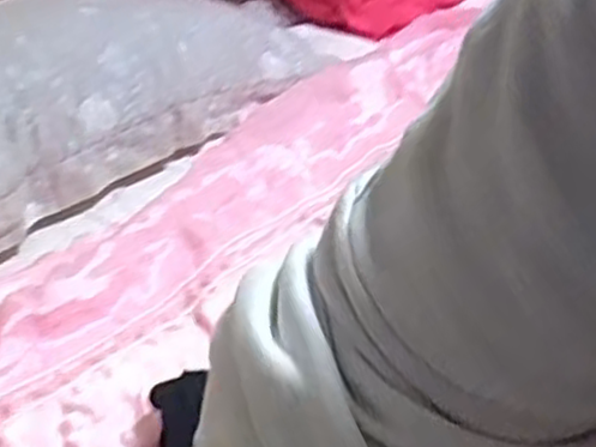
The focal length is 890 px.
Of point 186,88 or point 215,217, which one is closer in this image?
point 215,217

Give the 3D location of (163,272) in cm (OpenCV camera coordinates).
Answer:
(-12.6, 4.6, 82.6)

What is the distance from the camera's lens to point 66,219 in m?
0.965

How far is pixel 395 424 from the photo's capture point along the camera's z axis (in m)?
0.263

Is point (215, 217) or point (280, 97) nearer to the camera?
point (215, 217)

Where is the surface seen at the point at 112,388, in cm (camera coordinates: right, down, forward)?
(-14.6, 13.0, 68.3)

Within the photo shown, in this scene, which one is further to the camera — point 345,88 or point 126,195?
point 345,88

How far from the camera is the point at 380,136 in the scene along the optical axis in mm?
1092

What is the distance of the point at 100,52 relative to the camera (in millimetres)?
1071

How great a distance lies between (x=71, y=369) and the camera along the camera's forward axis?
2.345 ft

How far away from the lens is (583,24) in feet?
0.742

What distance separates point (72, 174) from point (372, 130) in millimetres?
368

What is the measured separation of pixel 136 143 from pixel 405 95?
0.358 metres

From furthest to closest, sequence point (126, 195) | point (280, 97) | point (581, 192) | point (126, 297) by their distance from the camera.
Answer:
1. point (280, 97)
2. point (126, 195)
3. point (126, 297)
4. point (581, 192)

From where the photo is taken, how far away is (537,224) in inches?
9.62

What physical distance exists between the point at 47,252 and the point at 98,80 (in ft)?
0.773

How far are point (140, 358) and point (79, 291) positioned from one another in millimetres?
96

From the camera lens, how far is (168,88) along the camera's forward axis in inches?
41.80

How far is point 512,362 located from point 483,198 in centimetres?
4.8

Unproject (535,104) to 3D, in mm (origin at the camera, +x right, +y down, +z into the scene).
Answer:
(63, -31, 239)

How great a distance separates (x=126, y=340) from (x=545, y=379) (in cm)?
53.2

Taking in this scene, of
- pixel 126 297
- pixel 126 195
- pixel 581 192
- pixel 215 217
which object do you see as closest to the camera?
pixel 581 192

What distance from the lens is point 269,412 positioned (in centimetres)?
26.8
